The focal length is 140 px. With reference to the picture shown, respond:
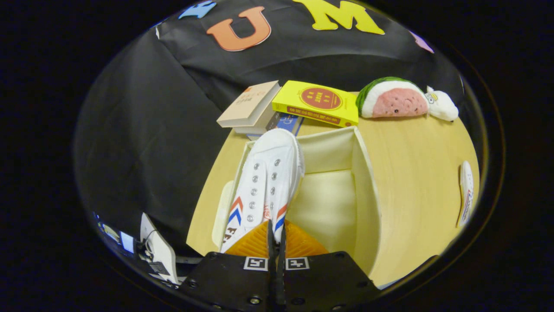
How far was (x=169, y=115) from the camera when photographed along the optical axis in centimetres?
55.6

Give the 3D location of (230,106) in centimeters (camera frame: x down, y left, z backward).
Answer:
(-24.0, 20.0, -49.6)

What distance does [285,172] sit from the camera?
5.57 inches

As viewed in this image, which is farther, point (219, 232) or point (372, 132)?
point (372, 132)

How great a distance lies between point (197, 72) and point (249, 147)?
786 millimetres

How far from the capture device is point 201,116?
0.724 m

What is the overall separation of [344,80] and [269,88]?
15.20 inches

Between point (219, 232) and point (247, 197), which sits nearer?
point (247, 197)

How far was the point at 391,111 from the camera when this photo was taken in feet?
1.004

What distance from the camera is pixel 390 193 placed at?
236 mm

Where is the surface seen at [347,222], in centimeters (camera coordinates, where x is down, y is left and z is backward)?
(14.8, -13.5, -23.0)

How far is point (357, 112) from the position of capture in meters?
0.362

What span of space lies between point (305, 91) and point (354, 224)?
45.6 centimetres

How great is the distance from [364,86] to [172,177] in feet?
4.050

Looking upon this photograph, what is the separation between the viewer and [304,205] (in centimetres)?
29.2

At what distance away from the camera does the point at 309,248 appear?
83mm

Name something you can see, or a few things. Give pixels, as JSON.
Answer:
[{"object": "open storage box", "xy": [365, 190]}]

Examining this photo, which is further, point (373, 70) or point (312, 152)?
point (373, 70)
